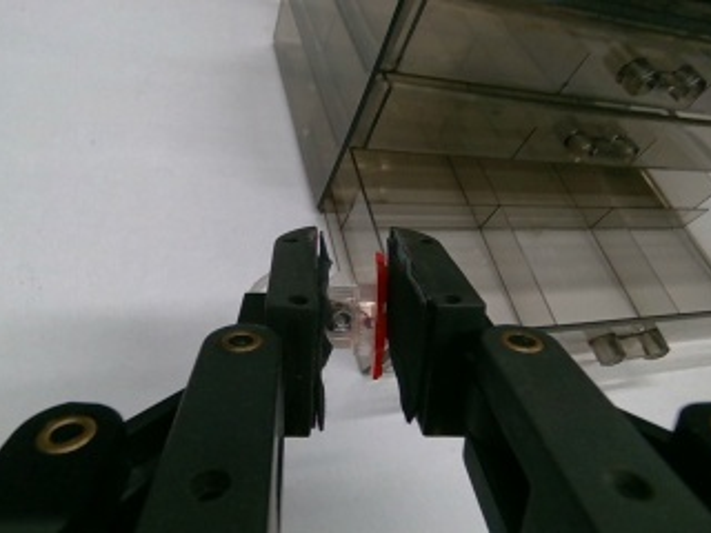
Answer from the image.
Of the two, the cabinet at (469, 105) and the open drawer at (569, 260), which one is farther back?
The open drawer

